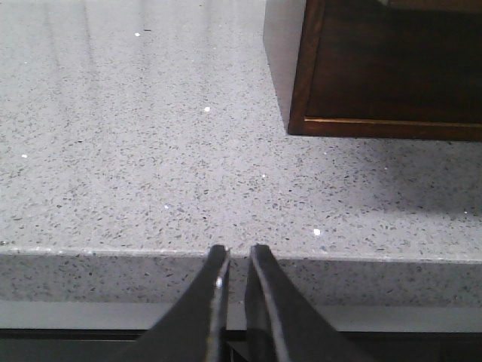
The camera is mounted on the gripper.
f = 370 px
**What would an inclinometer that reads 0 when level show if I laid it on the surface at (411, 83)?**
About 88°

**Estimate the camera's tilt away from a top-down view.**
About 53°

